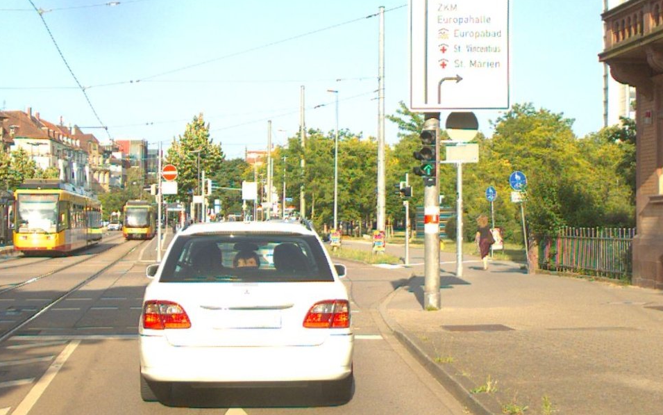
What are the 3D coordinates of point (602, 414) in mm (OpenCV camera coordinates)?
(1950, 1418, 8135)

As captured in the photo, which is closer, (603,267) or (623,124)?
(603,267)

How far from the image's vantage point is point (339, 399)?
9.12m

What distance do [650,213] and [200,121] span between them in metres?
35.9

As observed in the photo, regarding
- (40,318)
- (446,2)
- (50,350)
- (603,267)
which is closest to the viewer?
(50,350)

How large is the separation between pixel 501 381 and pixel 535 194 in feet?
73.8

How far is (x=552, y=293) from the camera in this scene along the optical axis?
22.7 m

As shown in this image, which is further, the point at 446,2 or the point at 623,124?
the point at 623,124

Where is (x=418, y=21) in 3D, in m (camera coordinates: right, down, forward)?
(1.54, -3.14, 19.86)

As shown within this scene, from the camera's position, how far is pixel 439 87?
65.0 feet

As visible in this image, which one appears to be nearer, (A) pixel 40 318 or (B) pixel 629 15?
(A) pixel 40 318

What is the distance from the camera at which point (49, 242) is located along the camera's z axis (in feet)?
165

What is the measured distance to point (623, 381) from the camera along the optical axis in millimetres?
9803

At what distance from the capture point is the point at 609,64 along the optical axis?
24.1 m

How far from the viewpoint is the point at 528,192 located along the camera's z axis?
3569cm

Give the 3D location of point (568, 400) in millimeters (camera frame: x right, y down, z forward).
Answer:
(1837, 1423, 8760)

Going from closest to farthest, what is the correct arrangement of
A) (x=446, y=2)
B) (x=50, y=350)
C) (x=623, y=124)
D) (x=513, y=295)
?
(x=50, y=350)
(x=446, y=2)
(x=513, y=295)
(x=623, y=124)

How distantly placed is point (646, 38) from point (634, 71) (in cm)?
218

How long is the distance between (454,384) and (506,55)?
10556 millimetres

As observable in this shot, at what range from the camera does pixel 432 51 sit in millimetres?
19834

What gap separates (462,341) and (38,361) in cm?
481

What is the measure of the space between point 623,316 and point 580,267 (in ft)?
38.1

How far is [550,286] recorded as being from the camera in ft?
82.7
